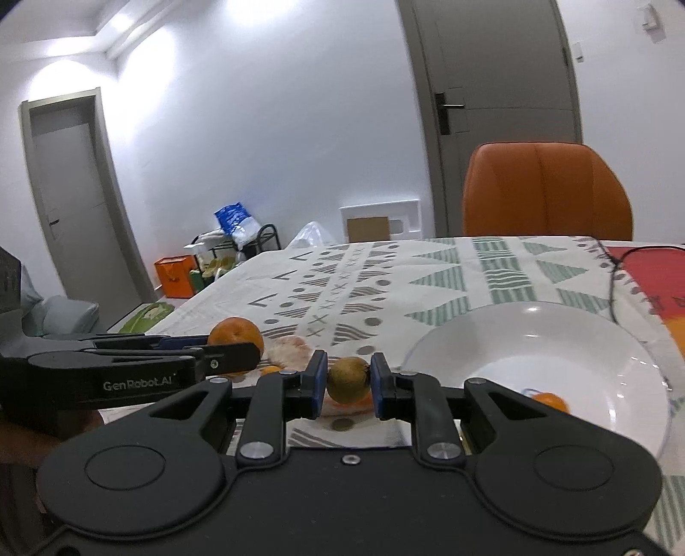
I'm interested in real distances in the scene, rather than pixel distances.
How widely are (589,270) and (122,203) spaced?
2962mm

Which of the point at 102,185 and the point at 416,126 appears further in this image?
the point at 102,185

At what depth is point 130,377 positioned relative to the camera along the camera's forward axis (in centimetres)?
10.8

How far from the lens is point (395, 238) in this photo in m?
1.785

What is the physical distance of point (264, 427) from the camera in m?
0.064

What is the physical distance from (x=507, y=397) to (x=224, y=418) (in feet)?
0.255

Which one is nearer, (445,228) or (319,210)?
(445,228)

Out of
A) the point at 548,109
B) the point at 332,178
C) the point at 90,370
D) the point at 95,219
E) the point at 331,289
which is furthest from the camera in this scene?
the point at 95,219

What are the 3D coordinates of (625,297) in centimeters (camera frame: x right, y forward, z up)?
(32.0, 27.0, -1.8)

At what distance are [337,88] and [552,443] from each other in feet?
6.059

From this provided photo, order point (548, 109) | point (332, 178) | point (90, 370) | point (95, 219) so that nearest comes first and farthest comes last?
point (90, 370) < point (548, 109) < point (332, 178) < point (95, 219)

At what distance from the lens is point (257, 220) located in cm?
204.7

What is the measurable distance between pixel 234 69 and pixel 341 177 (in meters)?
1.029

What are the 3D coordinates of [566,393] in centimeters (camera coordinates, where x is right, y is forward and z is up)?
(16.7, 19.6, -8.7)

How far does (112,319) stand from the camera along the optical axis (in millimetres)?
2143

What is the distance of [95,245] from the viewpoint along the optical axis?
78.40 inches

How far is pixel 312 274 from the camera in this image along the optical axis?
509 millimetres

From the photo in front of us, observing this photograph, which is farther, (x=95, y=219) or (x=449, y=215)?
(x=95, y=219)

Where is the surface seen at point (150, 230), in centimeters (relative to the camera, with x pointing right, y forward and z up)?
(-179.3, 241.5, 46.2)

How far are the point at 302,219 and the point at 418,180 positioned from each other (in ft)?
2.468

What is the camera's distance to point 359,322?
1.163ft

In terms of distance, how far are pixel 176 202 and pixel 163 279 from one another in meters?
0.679

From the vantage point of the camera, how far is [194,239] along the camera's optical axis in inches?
90.20
